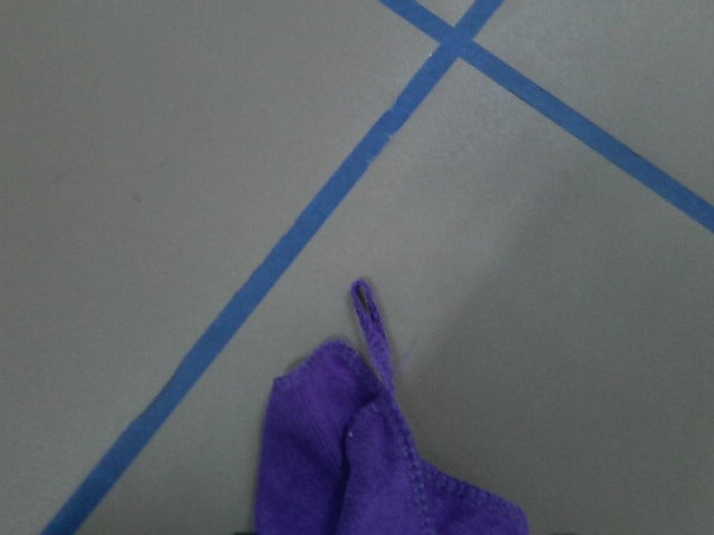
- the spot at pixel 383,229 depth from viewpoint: 21.2 cm
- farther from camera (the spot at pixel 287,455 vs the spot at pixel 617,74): the spot at pixel 617,74
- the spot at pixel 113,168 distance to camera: 21.2 cm
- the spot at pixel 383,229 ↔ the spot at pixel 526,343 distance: 7.4 cm
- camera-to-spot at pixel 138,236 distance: 20.8 cm
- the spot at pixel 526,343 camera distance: 20.6 cm
